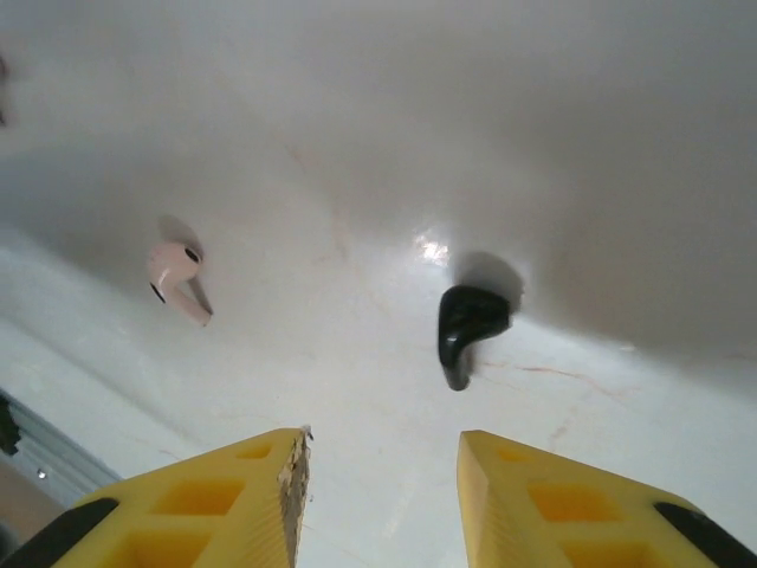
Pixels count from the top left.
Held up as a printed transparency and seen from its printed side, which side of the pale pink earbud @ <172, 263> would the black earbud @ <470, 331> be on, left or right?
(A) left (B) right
B
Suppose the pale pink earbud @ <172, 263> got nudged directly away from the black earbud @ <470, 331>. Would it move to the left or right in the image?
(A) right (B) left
B
